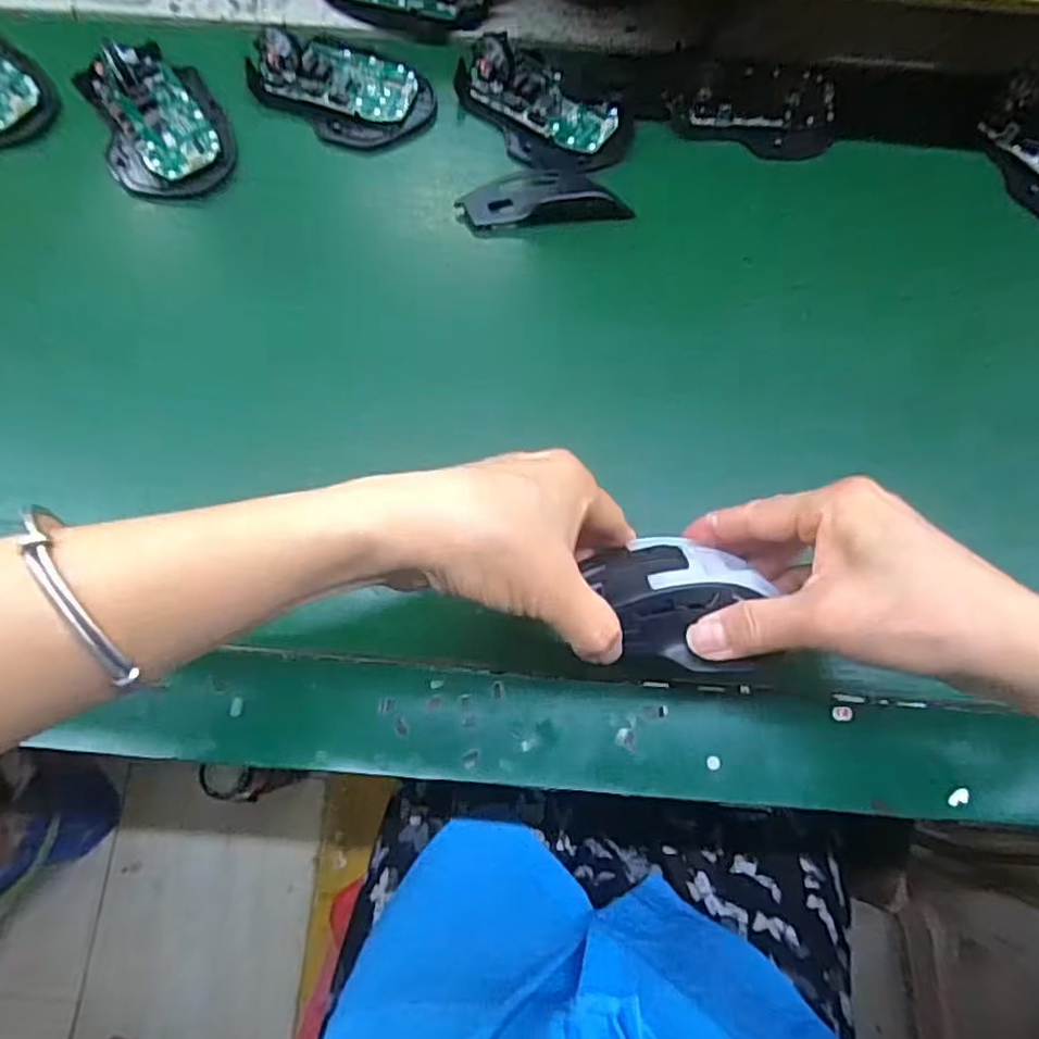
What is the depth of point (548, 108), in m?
0.410
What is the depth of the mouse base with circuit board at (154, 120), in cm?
41.8
